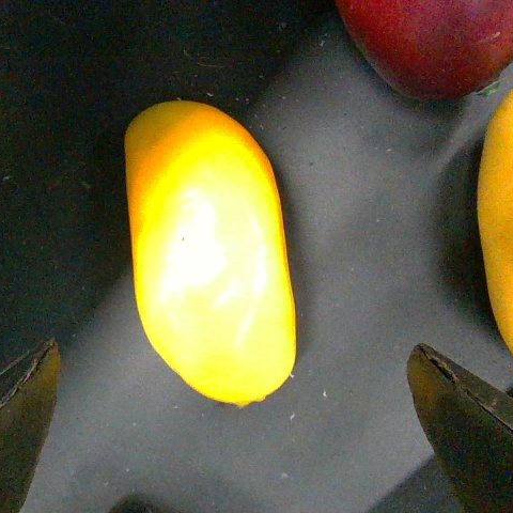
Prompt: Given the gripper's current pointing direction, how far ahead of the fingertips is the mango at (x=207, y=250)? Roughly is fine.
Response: 5 cm

